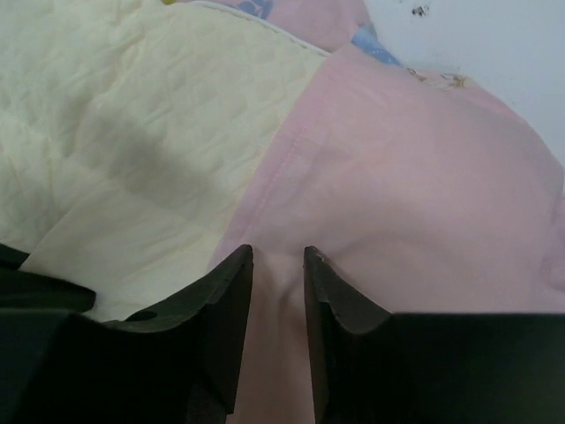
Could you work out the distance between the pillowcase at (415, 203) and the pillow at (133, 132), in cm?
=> 13.5
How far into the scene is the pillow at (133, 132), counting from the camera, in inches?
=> 6.3
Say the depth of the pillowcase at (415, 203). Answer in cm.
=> 15.9
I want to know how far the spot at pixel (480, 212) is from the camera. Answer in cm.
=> 16.2
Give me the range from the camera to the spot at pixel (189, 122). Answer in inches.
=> 6.4
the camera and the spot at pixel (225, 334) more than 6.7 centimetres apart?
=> Yes
